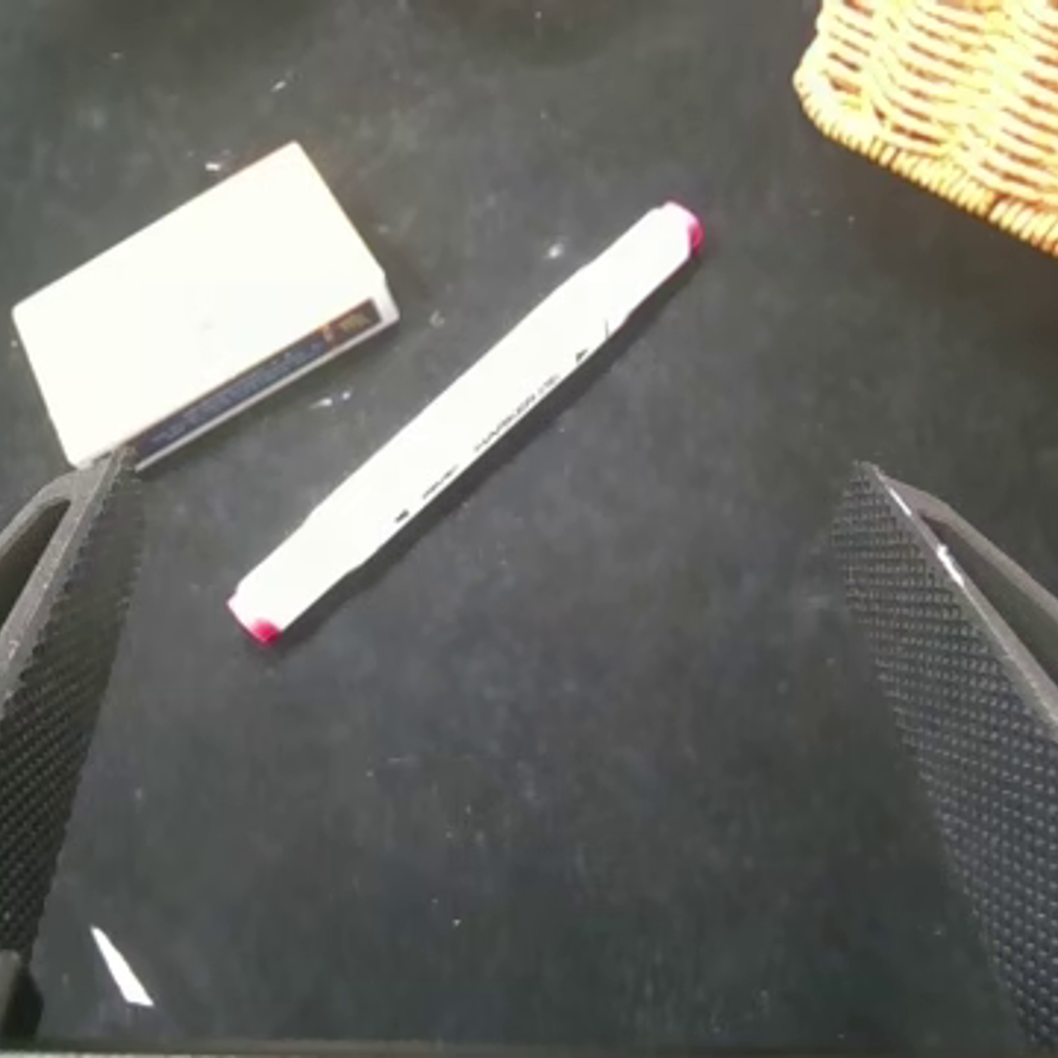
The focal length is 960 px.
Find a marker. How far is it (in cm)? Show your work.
Location: (583, 312)
Endpoints: (242, 625), (689, 215)
Apparent span = sqrt((689 - 242)^2 + (625 - 215)^2) = 607 px
Actual span: about 15.0 cm
Depth = focal length * actual span / apparent span = 960 * 15.0 / 607 = 23.7 cm
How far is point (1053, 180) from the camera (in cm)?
21.2
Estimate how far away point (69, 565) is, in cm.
10.3
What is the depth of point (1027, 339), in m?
0.22
